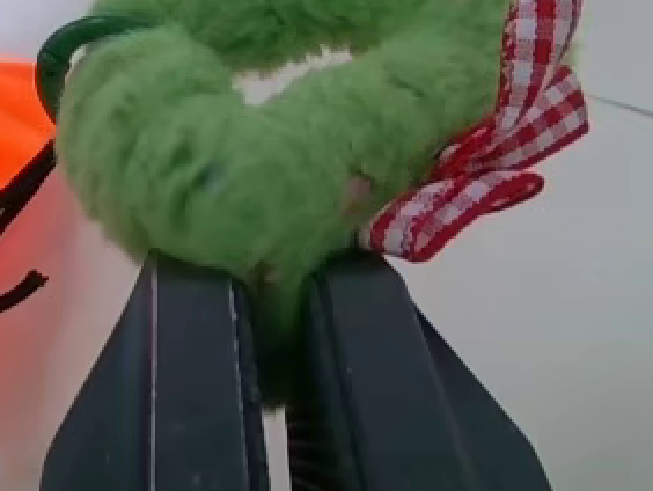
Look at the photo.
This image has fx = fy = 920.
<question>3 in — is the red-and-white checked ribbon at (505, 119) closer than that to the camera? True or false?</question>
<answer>False.</answer>
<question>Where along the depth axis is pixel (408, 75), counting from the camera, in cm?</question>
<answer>9.3 cm.</answer>
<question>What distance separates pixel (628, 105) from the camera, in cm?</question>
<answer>31.5 cm.</answer>
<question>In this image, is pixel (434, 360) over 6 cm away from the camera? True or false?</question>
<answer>True.</answer>
